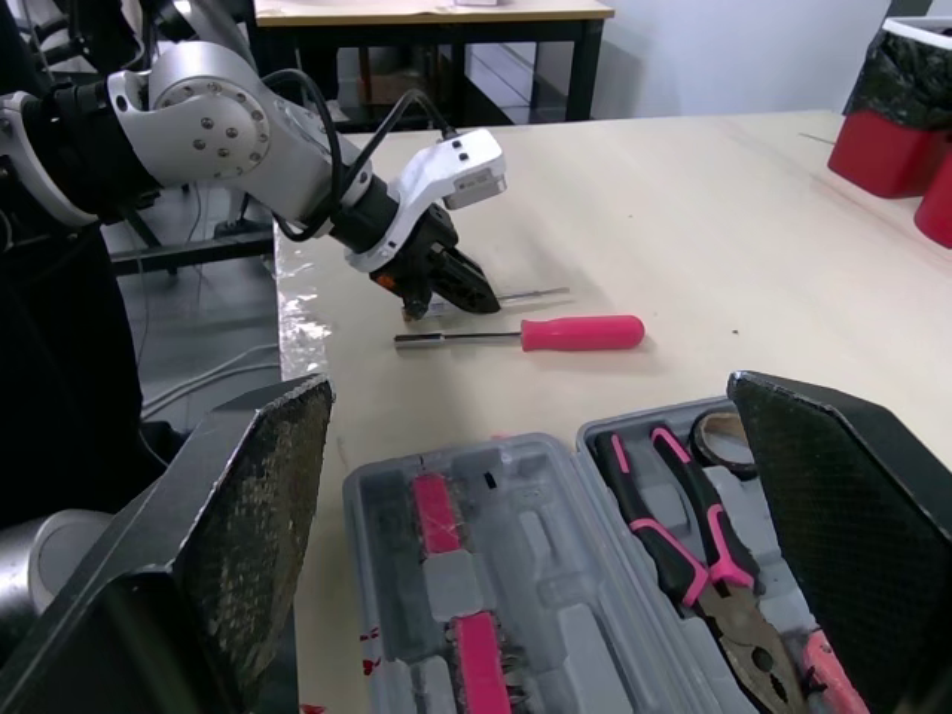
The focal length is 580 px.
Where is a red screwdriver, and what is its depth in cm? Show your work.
Position in the image: (606, 330)
Opposite edges: (394, 342), (644, 331)
Size in the image = sqrt((644 - 394)^2 + (342 - 331)^2) = 250 px
Physical size: about 16.9 cm
Distance = focal length * physical size / size in the image = 580 * 16.9 / 250 = 39.2 cm
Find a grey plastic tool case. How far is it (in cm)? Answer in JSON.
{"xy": [600, 640], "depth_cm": 24.2}
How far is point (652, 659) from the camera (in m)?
0.237
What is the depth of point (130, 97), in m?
0.282
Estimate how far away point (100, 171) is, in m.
0.295
